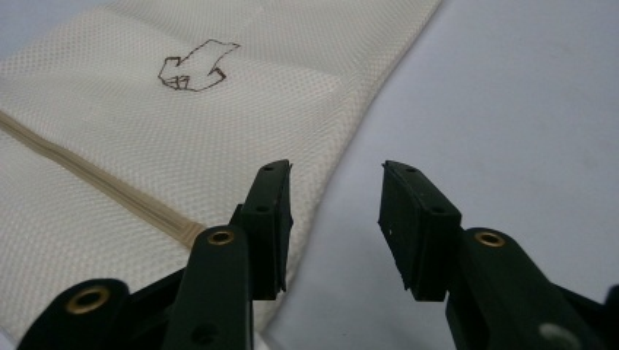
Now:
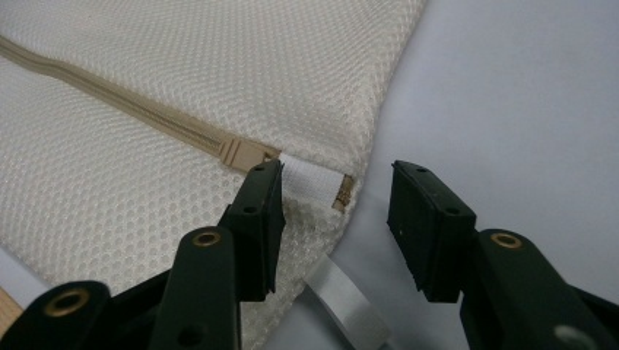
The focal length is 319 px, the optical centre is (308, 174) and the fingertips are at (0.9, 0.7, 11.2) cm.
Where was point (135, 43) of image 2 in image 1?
[125, 136]
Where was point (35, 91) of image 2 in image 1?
[36, 172]
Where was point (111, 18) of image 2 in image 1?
[108, 111]
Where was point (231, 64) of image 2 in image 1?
[201, 162]
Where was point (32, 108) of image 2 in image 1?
[30, 188]
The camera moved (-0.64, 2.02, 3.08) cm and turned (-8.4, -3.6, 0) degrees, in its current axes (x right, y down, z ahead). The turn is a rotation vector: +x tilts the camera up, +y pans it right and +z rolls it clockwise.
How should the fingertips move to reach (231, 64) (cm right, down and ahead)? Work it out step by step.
In image 1: (201, 162)
Lens distortion: small
With the camera's turn undone = (201, 162) rotated by (8.4, 3.6, 0) degrees = (221, 115)
Disparity in y = 115 - 64 = 51 px
Pixels from centre = 115 - 174 = -59 px
Depth = (focal length · move down - pixels from centre · move ahead) / disparity = (319 · 2.02 - (-59) · 3.08) / 51 = (644.38 - (-181.72)) / 51 = 826.1 / 51 = 16.2 cm
Right of the camera = (x - centre x) · depth / focal length = (231 - 308) · 16.2 / 319 = -3.9 cm
Down from the camera = (y - centre y) · depth / focal length = (64 - 174) · 16.2 / 319 = -5.6 cm
Offset = (right, down, depth) - fingertips = (-3.9, -5.6, 16.2) - (0.9, 0.7, 11.2) = (-4.8, -6.3, 5.0) cm
Would closing now pinch that exact spot? no
